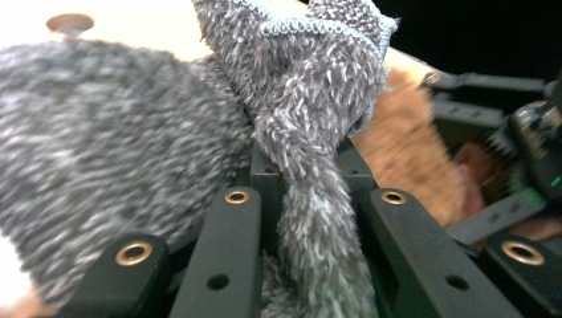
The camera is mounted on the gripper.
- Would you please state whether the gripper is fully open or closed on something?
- Closed on something
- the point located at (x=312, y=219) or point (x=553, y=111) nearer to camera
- the point located at (x=312, y=219)
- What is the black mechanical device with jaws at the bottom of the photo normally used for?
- Gripping and holding objects
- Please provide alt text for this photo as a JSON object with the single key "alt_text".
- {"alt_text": "Close-up view from a gripper camera showing fluffy grey fabric with pale stitched edging between black jaws."}
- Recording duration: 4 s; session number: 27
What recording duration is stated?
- 4 s
